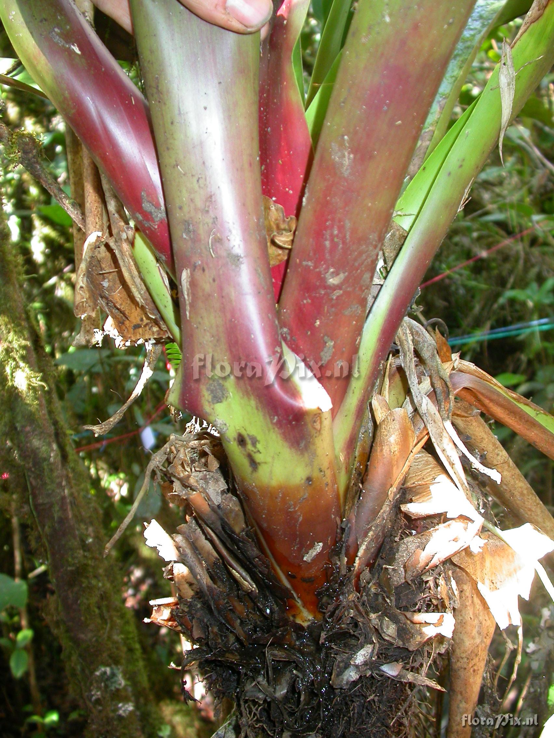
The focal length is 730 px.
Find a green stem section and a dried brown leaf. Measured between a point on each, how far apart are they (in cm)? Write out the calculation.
Green stem section: at (157, 283), depth ≈ 31.8 cm
Dried brown leaf: at (278, 231), depth ≈ 29.6 cm
Gap in the image plane ≈ 5.6 cm
Depth gap = 31.8 − 29.6 = 2.2 cm
Straight-line distance = √(gap in the image plane² + depth gap²) = √(5.6² + 2.2²) = 6.0 cm
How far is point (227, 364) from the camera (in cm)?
27.1
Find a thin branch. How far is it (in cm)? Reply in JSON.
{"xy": [141, 494], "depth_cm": 31.7}
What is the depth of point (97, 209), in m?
0.34
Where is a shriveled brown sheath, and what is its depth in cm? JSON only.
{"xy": [380, 472], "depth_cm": 30.8}
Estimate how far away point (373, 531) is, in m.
0.30
